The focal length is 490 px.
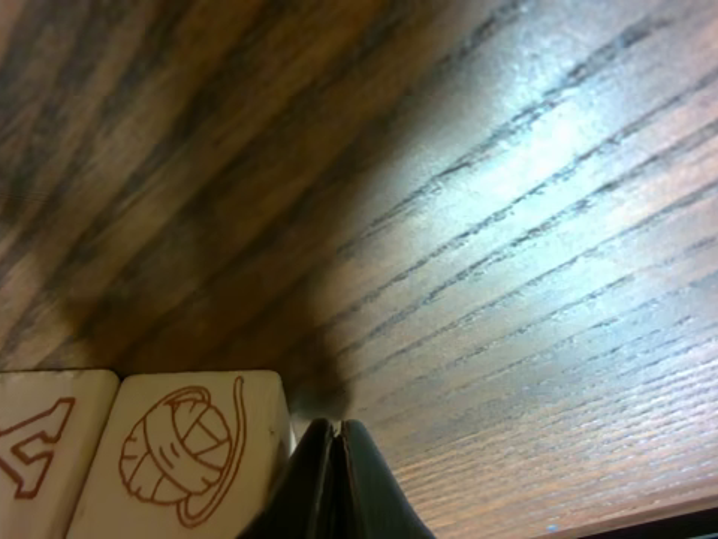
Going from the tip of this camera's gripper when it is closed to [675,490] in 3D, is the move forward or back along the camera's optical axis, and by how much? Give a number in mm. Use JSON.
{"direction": "forward", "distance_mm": 39}

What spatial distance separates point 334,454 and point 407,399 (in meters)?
0.02

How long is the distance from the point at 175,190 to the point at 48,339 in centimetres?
4.1

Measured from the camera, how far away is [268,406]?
81 millimetres

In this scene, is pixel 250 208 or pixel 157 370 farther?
pixel 157 370

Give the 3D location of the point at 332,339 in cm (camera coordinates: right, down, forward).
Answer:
(-0.5, 1.2, 8.2)

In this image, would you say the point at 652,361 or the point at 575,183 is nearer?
the point at 575,183

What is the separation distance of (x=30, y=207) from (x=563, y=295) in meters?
0.08

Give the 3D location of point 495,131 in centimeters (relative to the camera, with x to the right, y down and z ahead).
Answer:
(1.6, -1.6, 5.7)

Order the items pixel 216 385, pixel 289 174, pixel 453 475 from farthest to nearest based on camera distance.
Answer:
1. pixel 453 475
2. pixel 216 385
3. pixel 289 174

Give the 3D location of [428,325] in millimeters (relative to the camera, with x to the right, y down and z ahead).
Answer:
(11, 9, 80)

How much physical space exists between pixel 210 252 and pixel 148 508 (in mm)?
40

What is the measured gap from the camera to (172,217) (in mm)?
62

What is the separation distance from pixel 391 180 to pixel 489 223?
1.5 centimetres

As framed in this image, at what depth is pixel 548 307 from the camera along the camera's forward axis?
79 millimetres

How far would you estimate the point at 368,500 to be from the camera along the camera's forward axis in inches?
2.46

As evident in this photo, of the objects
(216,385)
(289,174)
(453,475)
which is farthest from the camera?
(453,475)

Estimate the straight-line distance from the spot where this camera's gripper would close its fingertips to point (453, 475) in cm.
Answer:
4.3

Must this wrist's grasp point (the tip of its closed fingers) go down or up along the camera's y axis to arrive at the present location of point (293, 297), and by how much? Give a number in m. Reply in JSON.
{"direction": "up", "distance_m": 0.030}

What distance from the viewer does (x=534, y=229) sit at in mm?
67

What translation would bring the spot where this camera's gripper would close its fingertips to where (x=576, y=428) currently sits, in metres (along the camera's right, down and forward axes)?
(0.052, 0.000, 0.013)

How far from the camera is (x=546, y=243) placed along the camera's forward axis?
0.227 ft

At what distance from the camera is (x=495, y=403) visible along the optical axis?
0.323 ft

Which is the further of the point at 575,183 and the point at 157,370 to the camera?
the point at 157,370

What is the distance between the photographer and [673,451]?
117mm

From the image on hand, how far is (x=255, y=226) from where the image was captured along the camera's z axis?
0.06 m

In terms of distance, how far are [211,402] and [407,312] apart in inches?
1.44
